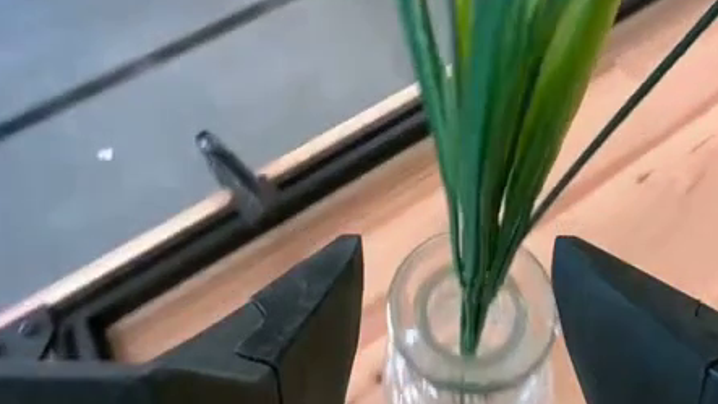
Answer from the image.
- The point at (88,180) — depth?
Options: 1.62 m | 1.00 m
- 1.62 m
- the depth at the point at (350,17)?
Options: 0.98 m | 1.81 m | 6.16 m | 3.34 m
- 1.81 m
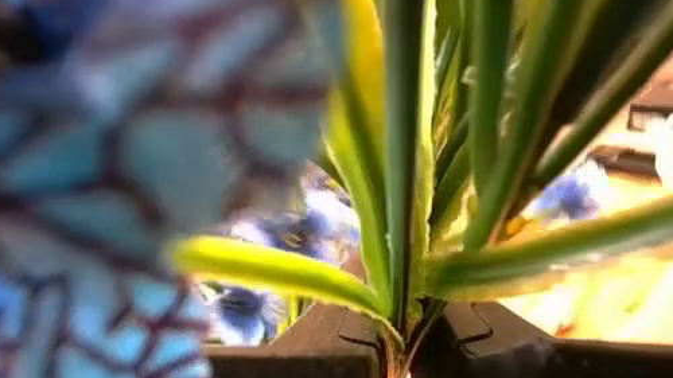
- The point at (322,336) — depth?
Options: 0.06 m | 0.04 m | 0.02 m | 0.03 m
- 0.06 m
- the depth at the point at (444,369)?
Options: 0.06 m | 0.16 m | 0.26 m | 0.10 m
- 0.06 m
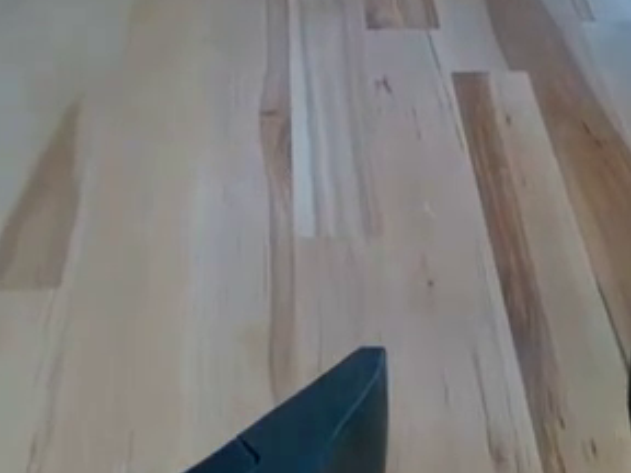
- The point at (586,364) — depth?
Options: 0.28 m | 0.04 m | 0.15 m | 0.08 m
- 0.28 m
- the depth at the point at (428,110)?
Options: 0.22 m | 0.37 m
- 0.37 m
